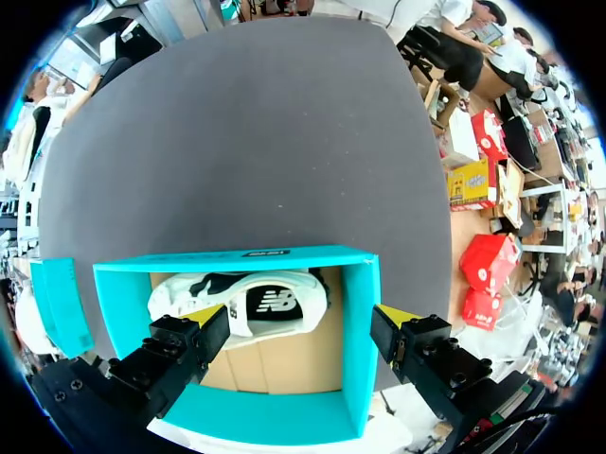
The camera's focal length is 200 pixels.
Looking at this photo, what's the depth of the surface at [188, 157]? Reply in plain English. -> Relative to the camera, the surface at [188, 157] sits at a depth of 12.1 inches.
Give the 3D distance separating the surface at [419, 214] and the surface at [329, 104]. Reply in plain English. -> Taking depth into account, the surface at [419, 214] and the surface at [329, 104] are 10.2 inches apart.
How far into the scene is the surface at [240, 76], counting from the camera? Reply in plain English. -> In camera coordinates, the surface at [240, 76] has a depth of 12.3 inches.
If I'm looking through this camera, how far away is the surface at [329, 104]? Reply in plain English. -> The z-distance from the camera to the surface at [329, 104] is 12.4 inches.
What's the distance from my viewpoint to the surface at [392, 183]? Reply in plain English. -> The distance between the lens and the surface at [392, 183] is 12.4 inches.
